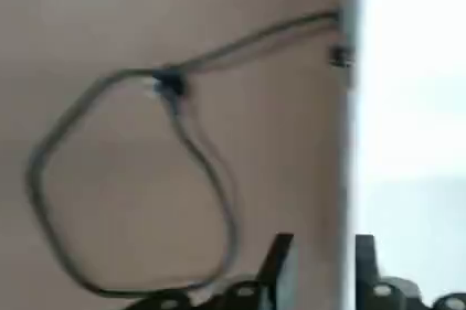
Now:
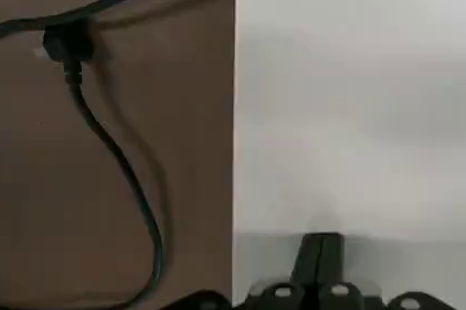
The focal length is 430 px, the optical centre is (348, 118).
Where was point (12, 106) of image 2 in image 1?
[122, 133]
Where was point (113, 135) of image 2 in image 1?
[199, 153]
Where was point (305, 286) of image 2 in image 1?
on the gripper
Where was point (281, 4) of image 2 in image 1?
[383, 89]
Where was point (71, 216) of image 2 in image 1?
[163, 216]
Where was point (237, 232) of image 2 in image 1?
[355, 207]
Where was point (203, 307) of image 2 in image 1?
on the gripper
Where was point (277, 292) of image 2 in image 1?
on the gripper
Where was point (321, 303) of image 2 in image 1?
on the gripper
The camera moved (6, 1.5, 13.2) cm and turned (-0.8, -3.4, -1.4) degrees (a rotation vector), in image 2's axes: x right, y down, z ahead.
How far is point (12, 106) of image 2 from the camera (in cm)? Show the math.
Same point in image 1: (122, 133)
Lens distortion: small
Corrected for the turn = (122, 133) rotated by (0.8, 3.4, 1.4) degrees = (153, 122)
Shift in x = 153 − 12 = 141 px
Pixels from centre = 153 − 348 = -195 px
Depth = (focal length × move right − pixels from centre × move ahead) / shift = (430 × 6 − (-195) × 13.2) / 141 = (2580 − (-2574)) / 141 = 5154 / 141 = 36.6 cm
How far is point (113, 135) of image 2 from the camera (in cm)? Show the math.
Same point in image 1: (199, 153)
Lens distortion: small
Corrected for the turn = (199, 153) rotated by (0.8, 3.4, 1.4) degrees = (226, 143)
Shift in x = 226 − 113 = 113 px
Pixels from centre = 226 − 348 = -122 px
Depth = (focal length × move right − pixels from centre × move ahead) / shift = (430 × 6 − (-122) × 13.2) / 113 = (2580 − (-1610.4)) / 113 = 4190.4 / 113 = 37.1 cm
